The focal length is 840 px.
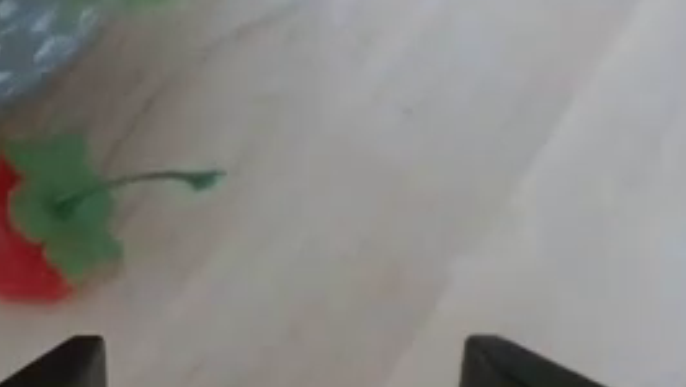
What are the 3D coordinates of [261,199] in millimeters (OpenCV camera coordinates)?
(-16, 1, 158)

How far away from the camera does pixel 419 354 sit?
0.15 m

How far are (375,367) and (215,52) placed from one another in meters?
0.07

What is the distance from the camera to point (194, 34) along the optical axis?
0.541ft

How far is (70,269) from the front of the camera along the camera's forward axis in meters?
0.14

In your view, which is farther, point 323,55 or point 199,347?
point 323,55

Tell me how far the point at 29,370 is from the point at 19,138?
7.5cm

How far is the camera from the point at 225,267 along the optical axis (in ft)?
0.50

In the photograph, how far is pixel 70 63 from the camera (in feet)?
0.52

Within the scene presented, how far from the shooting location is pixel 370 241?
0.16 meters

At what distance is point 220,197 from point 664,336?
8.7 cm

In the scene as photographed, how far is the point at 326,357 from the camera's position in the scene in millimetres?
152

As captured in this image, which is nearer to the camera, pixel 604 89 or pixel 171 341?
pixel 171 341

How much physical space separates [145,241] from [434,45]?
7.0 centimetres

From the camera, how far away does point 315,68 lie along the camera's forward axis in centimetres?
16.8

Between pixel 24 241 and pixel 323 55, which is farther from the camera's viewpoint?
pixel 323 55

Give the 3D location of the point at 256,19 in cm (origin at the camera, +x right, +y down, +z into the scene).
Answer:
(-1.8, -3.5, 16.8)

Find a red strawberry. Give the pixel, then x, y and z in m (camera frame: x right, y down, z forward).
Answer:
(6, 228), at (-0.058, 0.006, 0.137)
